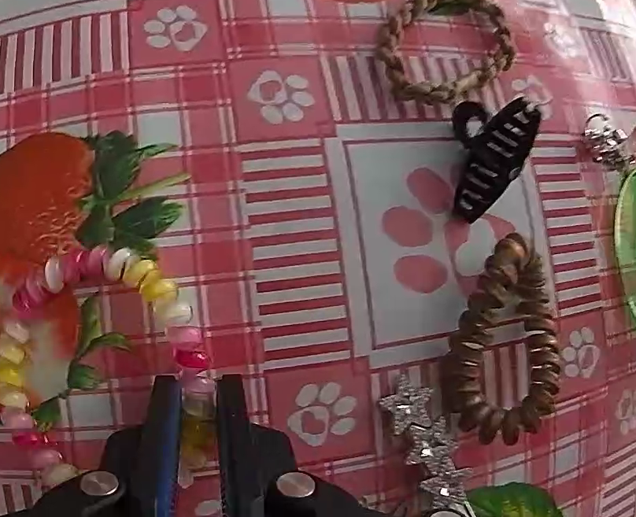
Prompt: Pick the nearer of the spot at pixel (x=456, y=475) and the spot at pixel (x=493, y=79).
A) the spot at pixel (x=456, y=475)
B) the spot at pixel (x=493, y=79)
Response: A

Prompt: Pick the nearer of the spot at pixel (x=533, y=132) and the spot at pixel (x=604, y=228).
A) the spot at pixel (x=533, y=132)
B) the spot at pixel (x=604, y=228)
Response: A

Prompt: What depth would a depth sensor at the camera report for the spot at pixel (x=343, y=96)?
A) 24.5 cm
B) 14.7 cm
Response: B

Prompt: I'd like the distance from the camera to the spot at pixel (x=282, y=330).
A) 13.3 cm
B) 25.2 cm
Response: A

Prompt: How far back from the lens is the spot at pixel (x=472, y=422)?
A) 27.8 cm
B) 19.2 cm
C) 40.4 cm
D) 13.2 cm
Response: D

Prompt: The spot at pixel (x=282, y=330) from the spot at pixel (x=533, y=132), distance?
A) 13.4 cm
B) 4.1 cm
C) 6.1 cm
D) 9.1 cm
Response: D

